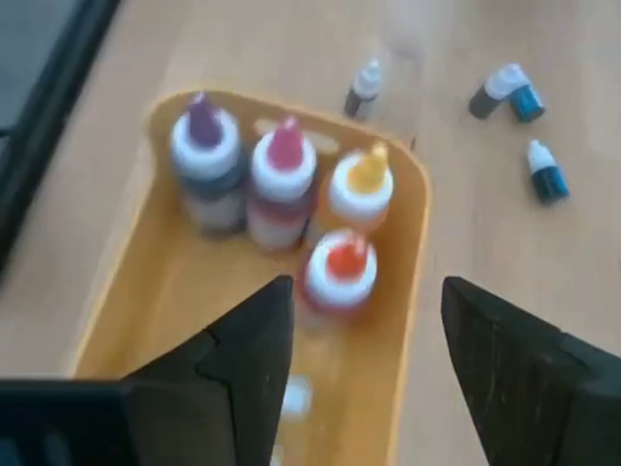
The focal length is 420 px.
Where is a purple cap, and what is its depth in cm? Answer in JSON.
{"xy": [205, 127], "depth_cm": 15.6}
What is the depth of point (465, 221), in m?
0.286
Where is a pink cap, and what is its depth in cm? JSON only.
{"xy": [286, 154], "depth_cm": 16.0}
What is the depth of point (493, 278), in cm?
27.6
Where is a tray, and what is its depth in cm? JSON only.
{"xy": [185, 276], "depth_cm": 24.0}
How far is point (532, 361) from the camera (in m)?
0.066
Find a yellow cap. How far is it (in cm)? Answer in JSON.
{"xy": [366, 175], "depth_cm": 16.5}
